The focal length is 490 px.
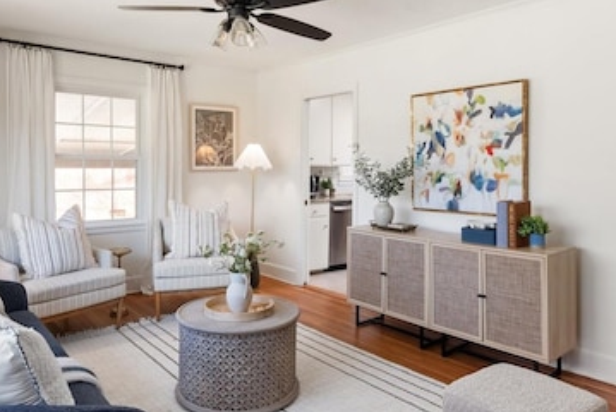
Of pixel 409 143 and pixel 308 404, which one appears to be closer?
pixel 308 404

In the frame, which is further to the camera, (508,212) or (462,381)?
(508,212)

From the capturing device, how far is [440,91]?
3.99m

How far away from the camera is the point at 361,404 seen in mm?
2842

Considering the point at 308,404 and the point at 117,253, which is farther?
the point at 117,253

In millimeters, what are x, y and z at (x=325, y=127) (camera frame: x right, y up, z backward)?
(204, 952, -5825)

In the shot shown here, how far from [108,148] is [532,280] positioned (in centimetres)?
407

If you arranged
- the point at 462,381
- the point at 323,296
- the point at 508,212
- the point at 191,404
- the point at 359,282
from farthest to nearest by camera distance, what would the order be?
the point at 323,296 → the point at 359,282 → the point at 508,212 → the point at 191,404 → the point at 462,381

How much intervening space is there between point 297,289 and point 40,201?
2.72 m

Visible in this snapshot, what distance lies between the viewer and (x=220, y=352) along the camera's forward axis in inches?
104

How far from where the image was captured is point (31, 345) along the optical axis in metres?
1.43

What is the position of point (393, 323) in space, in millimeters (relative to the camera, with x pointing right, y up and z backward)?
(737, -1005, -4244)

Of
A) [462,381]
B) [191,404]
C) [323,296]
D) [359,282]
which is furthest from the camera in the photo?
[323,296]

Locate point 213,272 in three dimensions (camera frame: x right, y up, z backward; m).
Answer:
(-0.85, -0.59, -4.40)

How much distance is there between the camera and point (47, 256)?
3.85 meters

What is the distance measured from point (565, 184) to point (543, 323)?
3.19ft

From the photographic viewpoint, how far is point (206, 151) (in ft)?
18.3

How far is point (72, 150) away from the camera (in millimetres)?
4735

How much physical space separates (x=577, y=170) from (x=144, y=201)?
3995 mm

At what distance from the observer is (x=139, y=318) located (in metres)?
4.32

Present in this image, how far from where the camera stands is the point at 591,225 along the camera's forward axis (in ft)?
10.6

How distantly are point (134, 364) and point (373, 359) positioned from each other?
165 centimetres

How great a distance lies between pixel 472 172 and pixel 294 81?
2.51m
